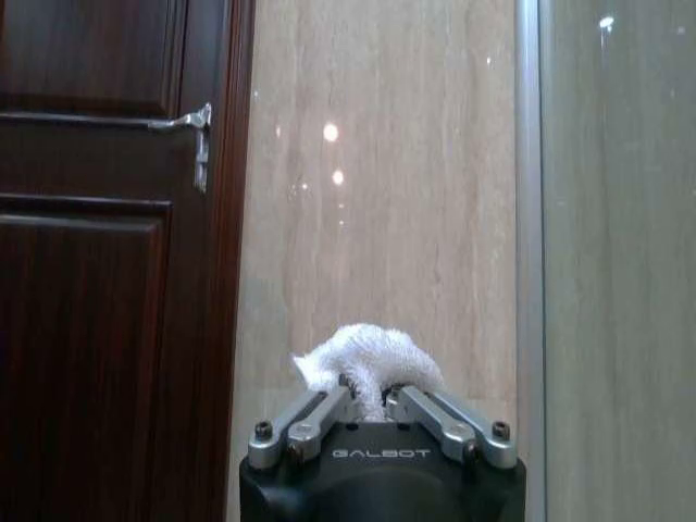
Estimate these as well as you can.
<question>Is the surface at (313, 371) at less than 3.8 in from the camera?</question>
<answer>no</answer>
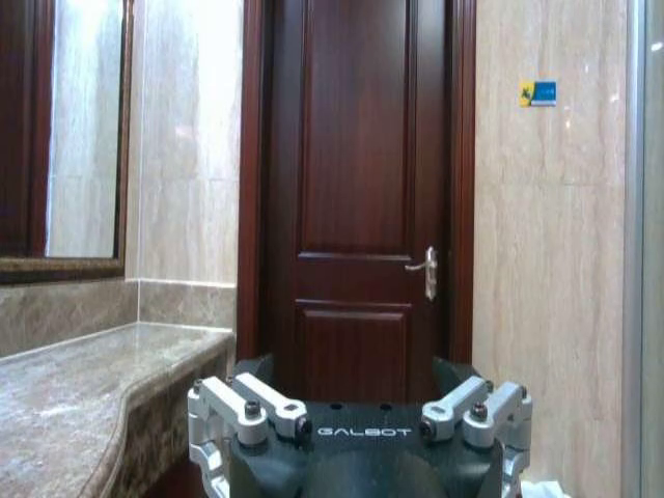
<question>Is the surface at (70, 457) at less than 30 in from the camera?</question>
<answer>yes</answer>
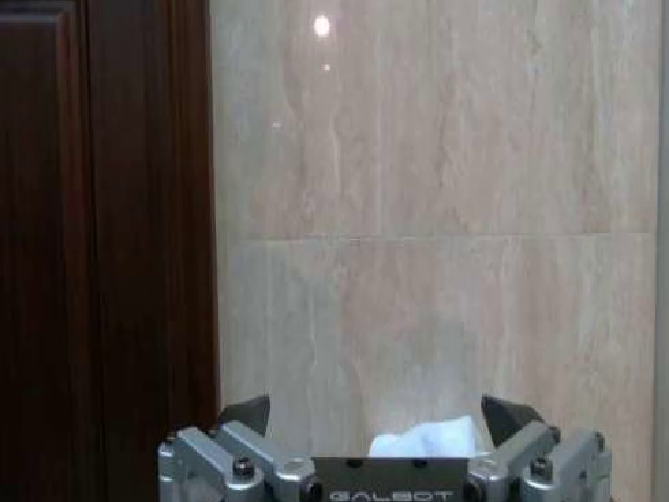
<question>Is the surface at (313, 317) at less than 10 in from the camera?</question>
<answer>no</answer>
